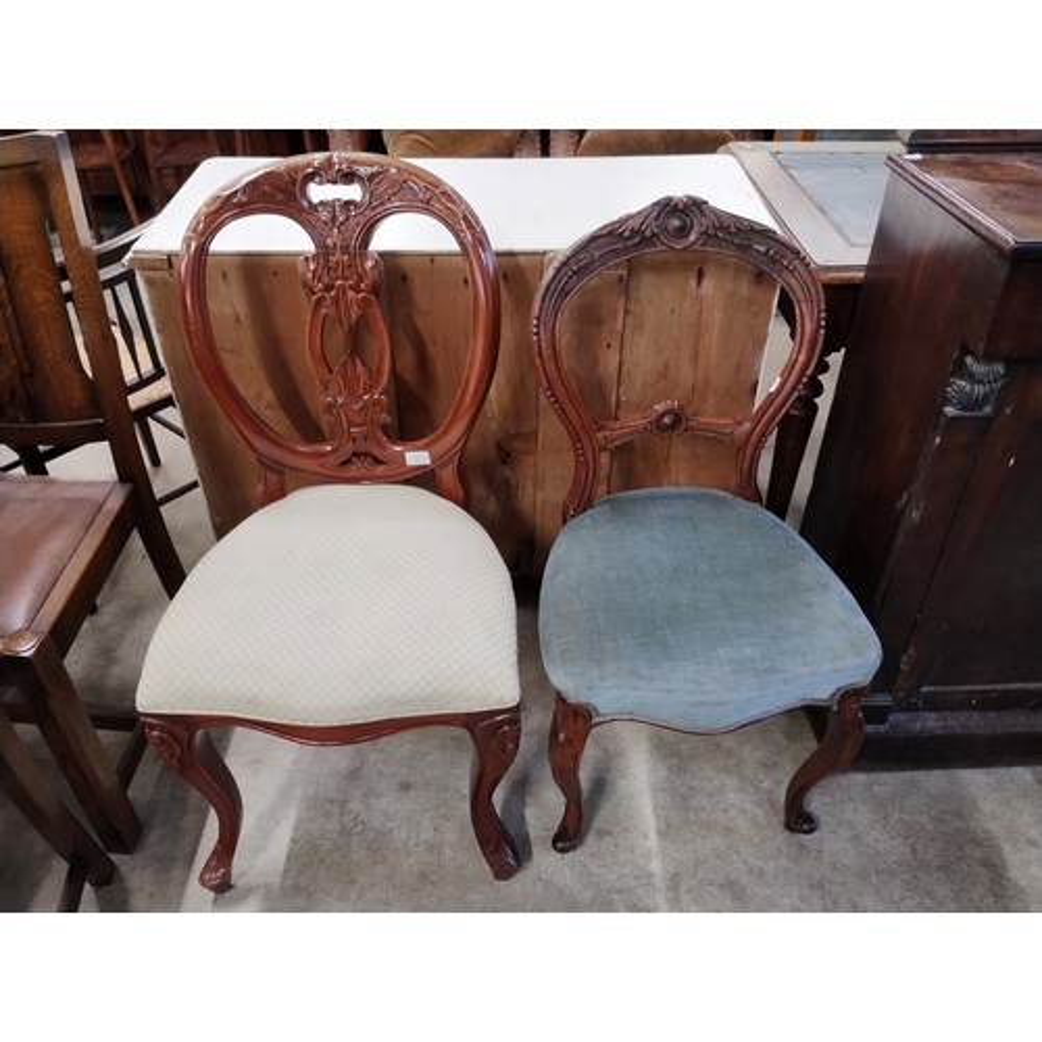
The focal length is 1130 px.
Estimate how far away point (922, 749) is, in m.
1.778
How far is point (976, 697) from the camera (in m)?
1.722
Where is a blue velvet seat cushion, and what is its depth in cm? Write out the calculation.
Position in the image: (695, 613)
Edges: (544, 588), (878, 642)
Size in pixels = sqrt((878 - 544)^2 + (642 - 588)^2) = 338 px
Physical size ≈ 43.7 cm
Depth = focal length * physical size / size in pixels = 1130 * 43.7 / 338 = 146.1 cm
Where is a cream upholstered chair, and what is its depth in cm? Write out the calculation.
Position in the image: (357, 528)
Edges: (226, 884), (344, 153)
Size in pixels = sqrt((344 - 226)^2 + (884 - 153)^2) = 740 px
Physical size ≈ 98.3 cm
Depth = focal length * physical size / size in pixels = 1130 * 98.3 / 740 = 150.1 cm
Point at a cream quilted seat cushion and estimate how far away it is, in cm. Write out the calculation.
Position in the image: (338, 615)
Edges: (151, 644), (509, 590)
Size in pixels = sqrt((509 - 151)^2 + (644 - 590)^2) = 362 px
Physical size ≈ 45.9 cm
Depth = focal length * physical size / size in pixels = 1130 * 45.9 / 362 = 143.3 cm
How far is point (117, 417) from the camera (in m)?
1.640
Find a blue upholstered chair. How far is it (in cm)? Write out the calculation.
Position in the image: (684, 497)
Edges: (659, 203), (790, 828)
Size in pixels = sqrt((790 - 659)^2 + (828 - 203)^2) = 639 px
Physical size ≈ 87.3 cm
Depth = focal length * physical size / size in pixels = 1130 * 87.3 / 639 = 154.4 cm
